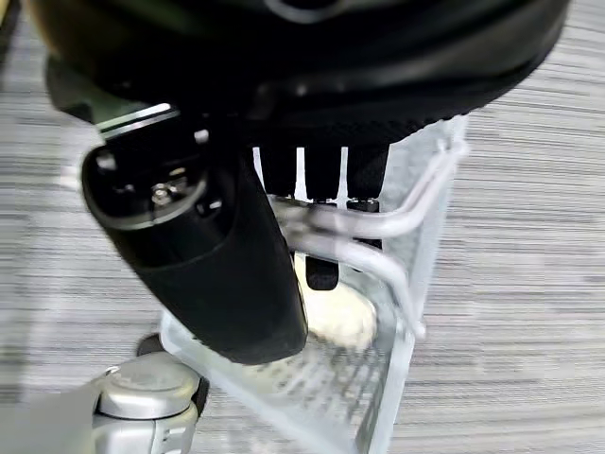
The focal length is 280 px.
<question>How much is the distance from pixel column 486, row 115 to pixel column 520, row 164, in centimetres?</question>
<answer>15.5 cm</answer>
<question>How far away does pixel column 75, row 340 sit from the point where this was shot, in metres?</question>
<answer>0.564 m</answer>
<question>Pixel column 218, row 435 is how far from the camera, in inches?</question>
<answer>21.2 in</answer>
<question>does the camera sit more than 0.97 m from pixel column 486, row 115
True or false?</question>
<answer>false</answer>
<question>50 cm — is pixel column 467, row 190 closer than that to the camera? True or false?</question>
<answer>false</answer>
